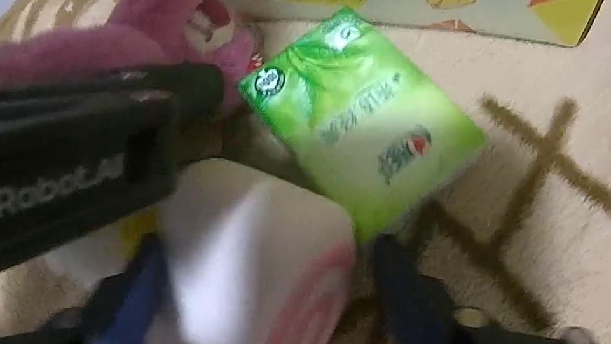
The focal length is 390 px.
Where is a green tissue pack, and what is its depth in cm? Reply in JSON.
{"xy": [368, 126], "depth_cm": 12.3}
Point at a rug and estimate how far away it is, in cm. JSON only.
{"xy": [576, 166], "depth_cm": 11.6}
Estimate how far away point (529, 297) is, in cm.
10.6
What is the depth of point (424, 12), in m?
0.15
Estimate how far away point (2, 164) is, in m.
0.04
